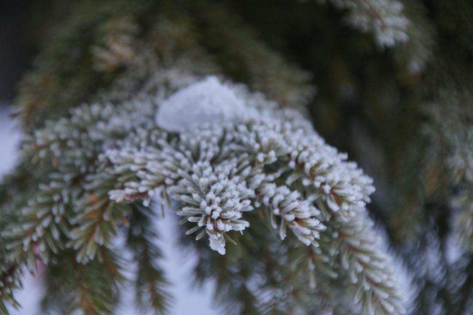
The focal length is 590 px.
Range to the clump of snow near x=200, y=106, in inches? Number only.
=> 14.9
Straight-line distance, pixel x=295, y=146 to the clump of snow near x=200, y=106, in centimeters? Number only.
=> 7.3
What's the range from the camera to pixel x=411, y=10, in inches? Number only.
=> 16.9
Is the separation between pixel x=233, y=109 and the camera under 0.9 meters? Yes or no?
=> yes
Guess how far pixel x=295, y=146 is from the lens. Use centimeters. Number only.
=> 34.0
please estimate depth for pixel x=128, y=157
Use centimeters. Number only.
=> 35.1
